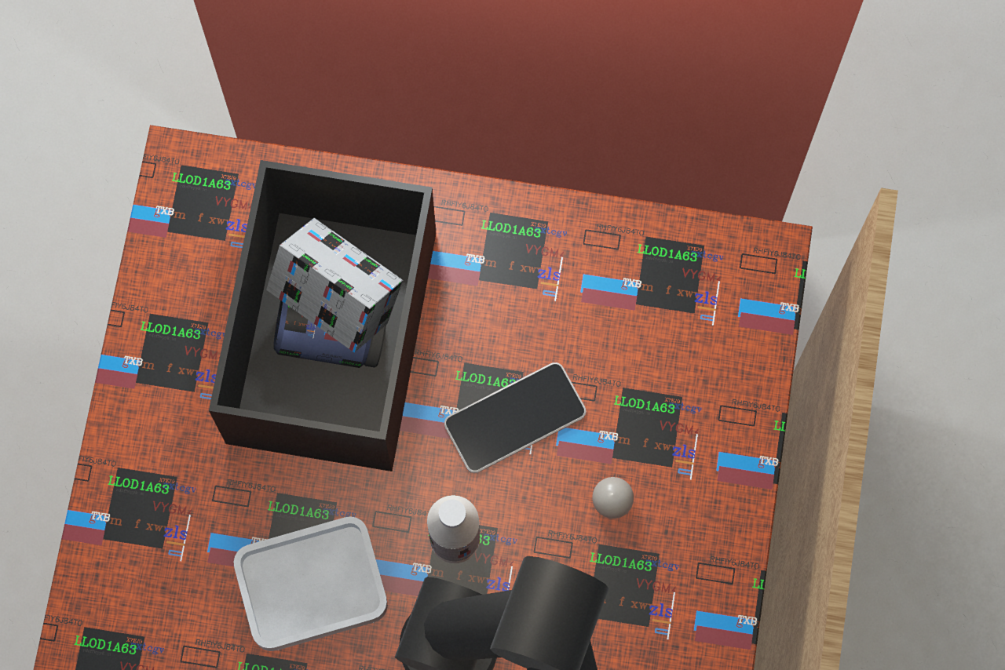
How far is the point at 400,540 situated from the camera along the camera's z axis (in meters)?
2.76

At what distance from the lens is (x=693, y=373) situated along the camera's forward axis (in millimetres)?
2814

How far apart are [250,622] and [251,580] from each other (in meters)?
0.06

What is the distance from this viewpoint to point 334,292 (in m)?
2.66

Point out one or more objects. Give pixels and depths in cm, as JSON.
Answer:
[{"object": "tray", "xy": [310, 584], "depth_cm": 274.3}, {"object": "box", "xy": [334, 285], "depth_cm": 265.7}]

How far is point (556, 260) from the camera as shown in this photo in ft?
9.35

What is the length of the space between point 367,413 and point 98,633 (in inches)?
15.89

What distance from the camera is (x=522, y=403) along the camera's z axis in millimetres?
2795

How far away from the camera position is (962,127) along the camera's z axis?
3735 millimetres

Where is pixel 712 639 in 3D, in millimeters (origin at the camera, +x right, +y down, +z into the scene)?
(243, 352, 2730)

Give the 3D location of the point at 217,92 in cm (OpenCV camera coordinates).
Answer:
(-45.2, -38.6, 375.0)

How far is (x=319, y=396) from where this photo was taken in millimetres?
2803

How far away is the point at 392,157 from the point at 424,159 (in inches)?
1.97

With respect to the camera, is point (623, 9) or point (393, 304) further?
point (623, 9)

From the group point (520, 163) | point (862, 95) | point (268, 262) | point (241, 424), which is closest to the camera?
point (241, 424)

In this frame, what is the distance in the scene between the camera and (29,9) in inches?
149.13

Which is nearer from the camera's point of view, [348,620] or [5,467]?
[348,620]

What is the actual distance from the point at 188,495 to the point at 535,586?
69.4cm
